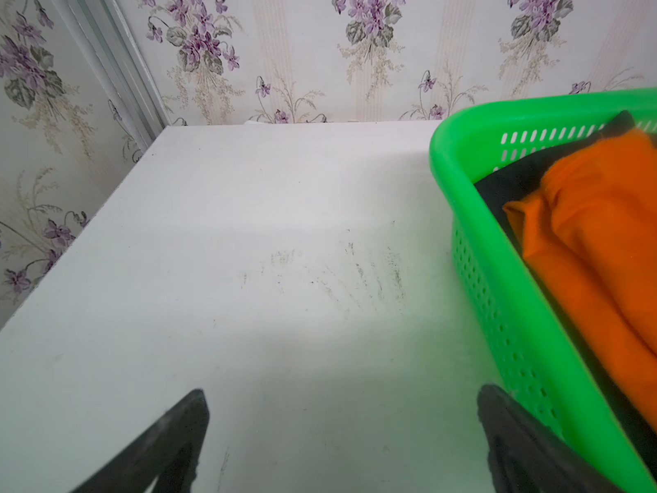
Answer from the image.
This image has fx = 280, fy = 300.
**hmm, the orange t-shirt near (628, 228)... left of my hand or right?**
right

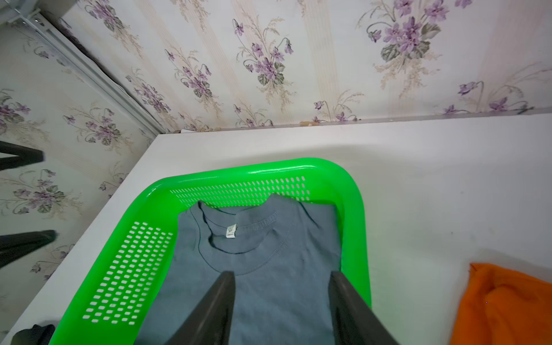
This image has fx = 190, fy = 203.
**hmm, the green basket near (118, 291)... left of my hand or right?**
left

